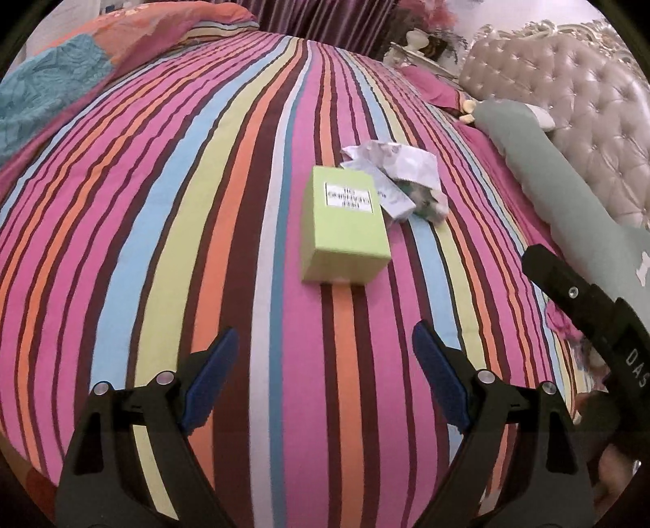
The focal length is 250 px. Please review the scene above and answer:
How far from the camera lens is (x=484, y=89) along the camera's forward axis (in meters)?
0.891

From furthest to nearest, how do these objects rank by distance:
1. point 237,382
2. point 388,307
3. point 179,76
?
point 179,76
point 388,307
point 237,382

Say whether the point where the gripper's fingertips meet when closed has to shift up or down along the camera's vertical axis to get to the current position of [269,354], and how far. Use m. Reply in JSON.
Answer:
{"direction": "down", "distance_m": 0.026}

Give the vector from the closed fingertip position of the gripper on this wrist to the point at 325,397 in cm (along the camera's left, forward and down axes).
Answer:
(-0.1, 2.3, 5.6)

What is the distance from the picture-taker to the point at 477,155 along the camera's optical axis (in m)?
0.555

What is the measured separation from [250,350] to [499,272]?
1.096 feet

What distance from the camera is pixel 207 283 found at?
169 mm

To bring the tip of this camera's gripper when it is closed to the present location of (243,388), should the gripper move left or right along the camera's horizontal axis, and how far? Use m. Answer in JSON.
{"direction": "left", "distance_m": 0.052}

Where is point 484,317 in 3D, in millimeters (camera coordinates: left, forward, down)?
(-184, 241, 61)

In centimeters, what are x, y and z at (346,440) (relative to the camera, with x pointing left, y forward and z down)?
(-1.5, 14.0, 12.1)

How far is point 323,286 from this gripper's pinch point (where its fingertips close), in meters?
0.070

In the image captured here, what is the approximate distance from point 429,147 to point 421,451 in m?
0.504

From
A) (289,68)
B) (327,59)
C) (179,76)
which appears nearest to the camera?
(179,76)

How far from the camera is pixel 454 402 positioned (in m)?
0.066

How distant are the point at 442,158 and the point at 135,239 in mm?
515

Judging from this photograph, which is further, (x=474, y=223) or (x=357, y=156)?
(x=474, y=223)

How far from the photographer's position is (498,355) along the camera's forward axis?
220 millimetres

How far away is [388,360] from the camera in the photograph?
182 mm

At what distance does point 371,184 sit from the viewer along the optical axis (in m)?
0.205

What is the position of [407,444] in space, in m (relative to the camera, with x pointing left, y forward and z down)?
(-0.064, 0.148, 0.138)

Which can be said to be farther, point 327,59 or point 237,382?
point 327,59

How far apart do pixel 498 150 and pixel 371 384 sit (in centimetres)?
67.9

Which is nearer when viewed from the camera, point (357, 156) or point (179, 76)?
point (357, 156)

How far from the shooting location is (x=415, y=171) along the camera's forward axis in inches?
9.41

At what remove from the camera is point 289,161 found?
10.46 inches

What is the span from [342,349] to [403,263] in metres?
0.110

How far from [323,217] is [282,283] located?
0.194 ft
